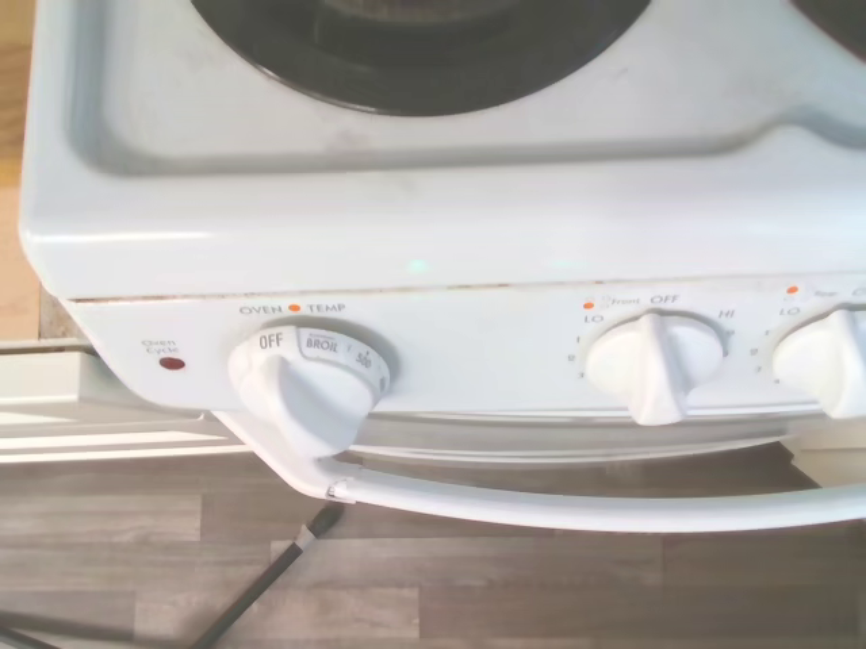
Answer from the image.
Quick one: depth of the burner knob near x=654, y=364?
(1) 55.7 cm
(2) 14.5 cm
(3) 7.4 cm
(4) 28.4 cm
4
What's the actual width across the oven temp knob near x=307, y=387?
(1) 5.4 cm
(2) 2.6 cm
(3) 1.3 cm
(4) 10.9 cm
1
What distance is the oven temp knob near x=307, y=387 from the camera at?
(1) 29.1 cm
(2) 43.3 cm
1
